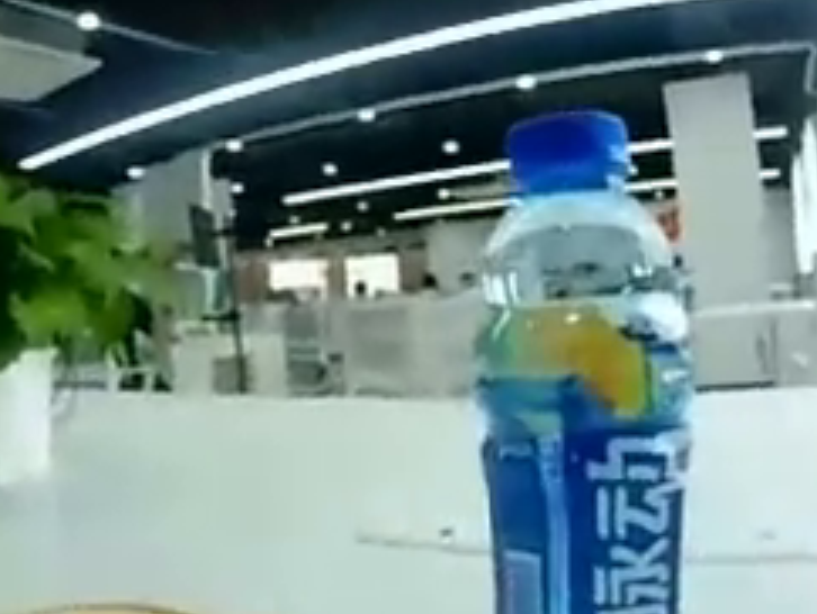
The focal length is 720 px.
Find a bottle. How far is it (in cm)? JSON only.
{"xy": [589, 386], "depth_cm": 19.7}
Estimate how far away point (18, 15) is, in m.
3.392
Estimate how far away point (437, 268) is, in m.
4.886
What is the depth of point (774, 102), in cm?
513.9
